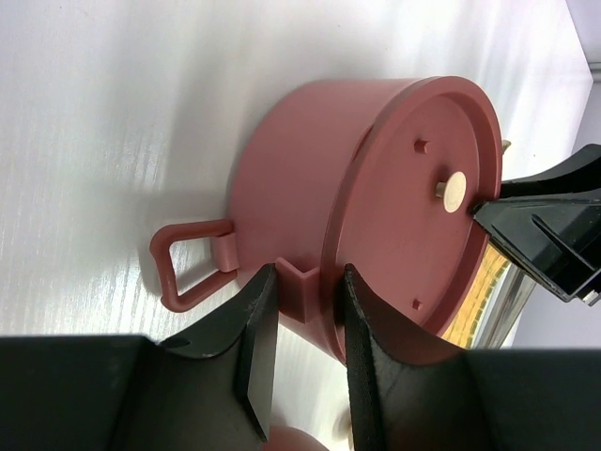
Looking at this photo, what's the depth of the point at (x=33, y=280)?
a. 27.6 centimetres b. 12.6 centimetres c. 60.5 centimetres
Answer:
b
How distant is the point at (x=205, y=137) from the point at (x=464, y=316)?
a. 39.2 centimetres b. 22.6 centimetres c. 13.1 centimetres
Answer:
a
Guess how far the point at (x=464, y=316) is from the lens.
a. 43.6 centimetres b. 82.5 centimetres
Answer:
a
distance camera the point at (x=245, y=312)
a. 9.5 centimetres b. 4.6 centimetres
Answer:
a
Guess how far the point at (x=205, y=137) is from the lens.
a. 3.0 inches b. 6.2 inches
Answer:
b
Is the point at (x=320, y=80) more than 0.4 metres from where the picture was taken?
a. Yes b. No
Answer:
b
